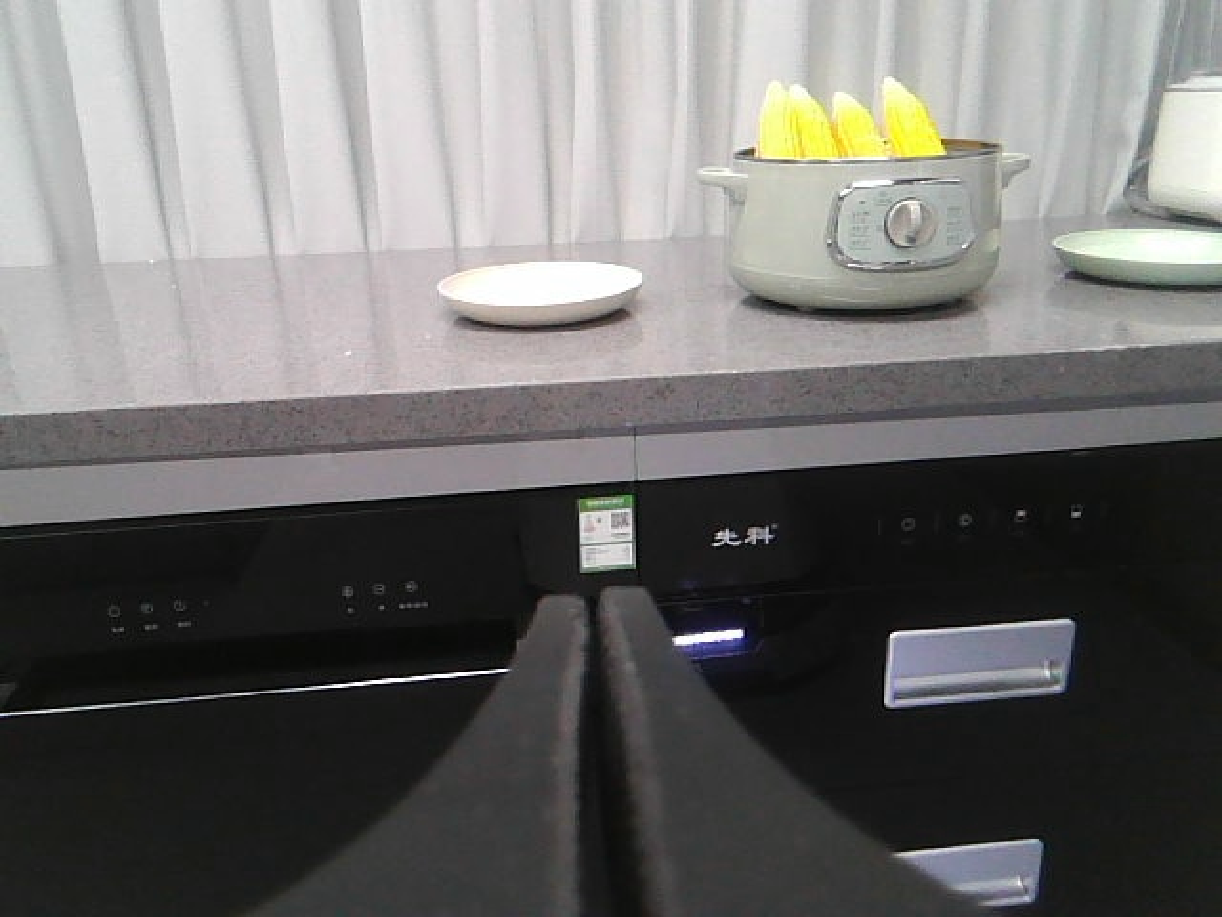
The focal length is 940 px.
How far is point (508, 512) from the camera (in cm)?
74.5
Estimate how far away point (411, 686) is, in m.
0.76
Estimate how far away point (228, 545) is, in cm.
72.8
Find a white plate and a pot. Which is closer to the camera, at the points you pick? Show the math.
White plate: pixel (1180, 247), depth ≈ 100.1 cm
Pot: pixel (829, 234), depth ≈ 80.1 cm
Comparison: 80.1 < 100.1
Answer: pot
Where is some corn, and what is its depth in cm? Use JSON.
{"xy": [909, 125], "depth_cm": 92.1}
